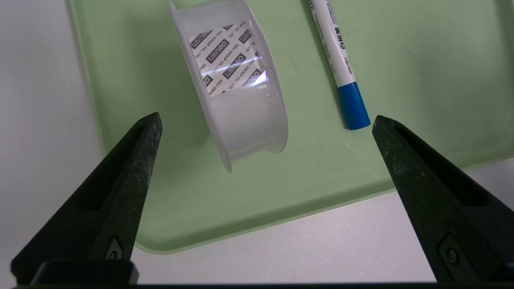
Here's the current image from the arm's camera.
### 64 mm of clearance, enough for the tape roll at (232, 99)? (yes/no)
yes

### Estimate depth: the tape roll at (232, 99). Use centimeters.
about 13.2 cm

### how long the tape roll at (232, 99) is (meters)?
about 0.081 m

